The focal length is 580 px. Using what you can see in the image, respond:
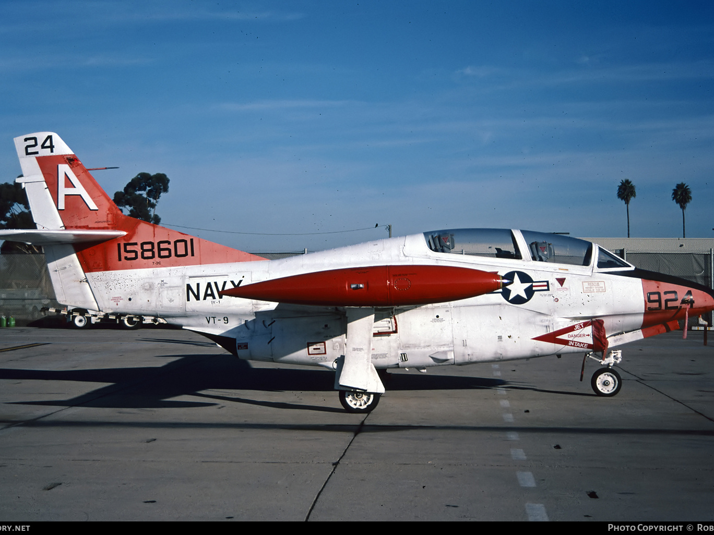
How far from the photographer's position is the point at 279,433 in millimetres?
7940

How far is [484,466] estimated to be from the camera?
246 inches

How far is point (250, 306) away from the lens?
10.1 metres

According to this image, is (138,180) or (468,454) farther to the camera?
(138,180)

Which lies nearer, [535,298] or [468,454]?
[468,454]

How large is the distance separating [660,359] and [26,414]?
14.4 meters

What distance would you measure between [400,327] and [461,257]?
5.02ft

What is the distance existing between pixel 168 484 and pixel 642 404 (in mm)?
7510

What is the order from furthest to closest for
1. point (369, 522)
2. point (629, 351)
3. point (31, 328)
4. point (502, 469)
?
point (31, 328) > point (629, 351) > point (502, 469) > point (369, 522)

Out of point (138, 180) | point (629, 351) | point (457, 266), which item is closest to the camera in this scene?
point (457, 266)

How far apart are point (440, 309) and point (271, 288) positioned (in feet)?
9.50

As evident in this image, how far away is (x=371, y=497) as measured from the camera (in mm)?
5318

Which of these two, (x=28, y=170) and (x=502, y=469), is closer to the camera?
(x=502, y=469)

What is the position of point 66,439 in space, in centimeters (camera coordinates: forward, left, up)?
(758, 380, -225)

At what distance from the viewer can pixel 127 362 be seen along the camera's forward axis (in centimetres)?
1526

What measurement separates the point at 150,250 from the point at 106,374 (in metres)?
4.49

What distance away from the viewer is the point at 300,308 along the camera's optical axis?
986cm

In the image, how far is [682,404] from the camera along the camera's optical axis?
951 cm

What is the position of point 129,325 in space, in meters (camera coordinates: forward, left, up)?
(25.97, 10.15, -2.58)

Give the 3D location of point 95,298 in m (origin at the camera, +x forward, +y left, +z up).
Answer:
(10.53, 4.75, -0.56)

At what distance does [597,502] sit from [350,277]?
448 centimetres

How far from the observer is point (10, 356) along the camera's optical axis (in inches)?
647

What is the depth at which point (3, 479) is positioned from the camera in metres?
5.86
